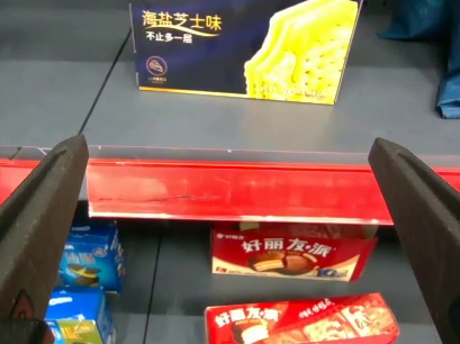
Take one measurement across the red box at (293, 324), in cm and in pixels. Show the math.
Real size ≈ 24.7 cm
Opposite edges: (206, 324), (396, 324)
Size in pixels = 396 - 206 = 190 px
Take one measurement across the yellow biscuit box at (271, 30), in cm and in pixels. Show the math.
Real size ≈ 18.4 cm
Opposite edges: (133, 30), (353, 30)
Size in pixels = 353 - 133 = 220 px
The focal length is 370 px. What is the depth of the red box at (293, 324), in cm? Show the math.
Distance = focal length * real size / size in pixels = 370 * 24.7 / 190 = 48.1 cm
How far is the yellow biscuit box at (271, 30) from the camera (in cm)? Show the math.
Distance = focal length * real size / size in pixels = 370 * 18.4 / 220 = 30.9 cm
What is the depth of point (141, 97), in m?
0.313
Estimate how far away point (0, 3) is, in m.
0.498
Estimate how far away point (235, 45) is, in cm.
30.9
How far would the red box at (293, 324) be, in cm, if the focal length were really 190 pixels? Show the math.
Distance = focal length * real size / size in pixels = 190 * 24.7 / 190 = 24.7 cm
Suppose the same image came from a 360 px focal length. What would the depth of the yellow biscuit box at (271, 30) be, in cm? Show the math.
Distance = focal length * real size / size in pixels = 360 * 18.4 / 220 = 30.1 cm
